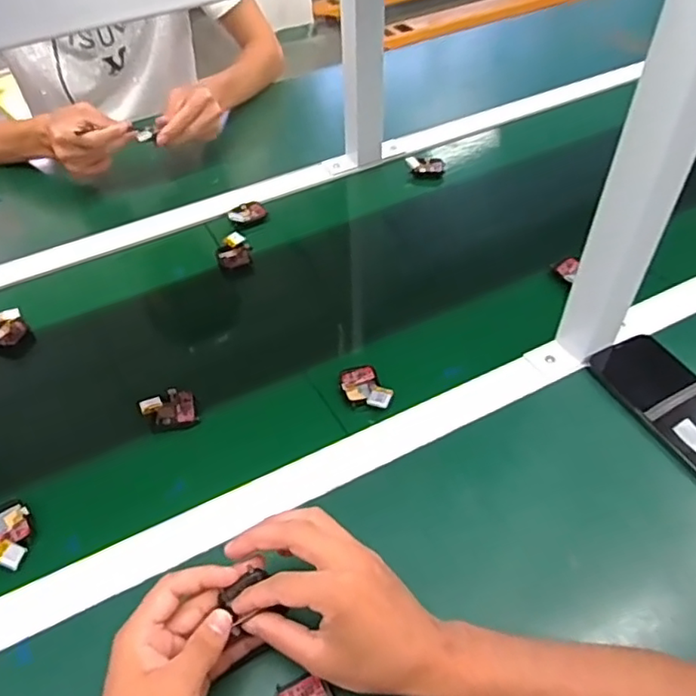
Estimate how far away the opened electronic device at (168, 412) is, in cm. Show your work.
Edges: (139, 409), (198, 409)
Physical span ~ 5.7 cm
Span in pixels = 198 - 139 = 59 px
Focal length ~ 600 px
Distance from the camera = focal length * physical span / span in pixels = 600 * 5.7 / 59 = 58.0 cm
